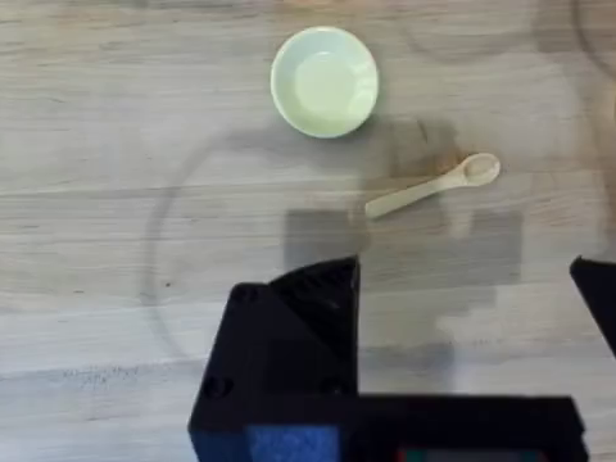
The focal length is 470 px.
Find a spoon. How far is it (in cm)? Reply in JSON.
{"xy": [475, 172], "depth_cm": 36.9}
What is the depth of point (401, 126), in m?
0.36
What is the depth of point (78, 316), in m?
0.37
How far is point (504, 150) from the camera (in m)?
0.37
